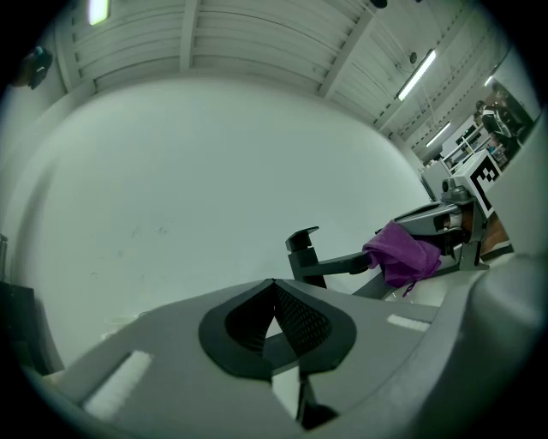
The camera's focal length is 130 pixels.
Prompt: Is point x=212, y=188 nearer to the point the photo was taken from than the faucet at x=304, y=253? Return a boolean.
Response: False

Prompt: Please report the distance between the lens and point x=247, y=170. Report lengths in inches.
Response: 14.1 in.

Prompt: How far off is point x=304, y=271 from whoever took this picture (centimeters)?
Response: 21.0 cm.

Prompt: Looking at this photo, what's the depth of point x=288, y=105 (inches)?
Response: 28.9 in.

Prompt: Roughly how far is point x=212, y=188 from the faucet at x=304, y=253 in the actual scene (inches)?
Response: 10.3 in.

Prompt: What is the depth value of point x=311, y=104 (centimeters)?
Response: 95.8 cm.

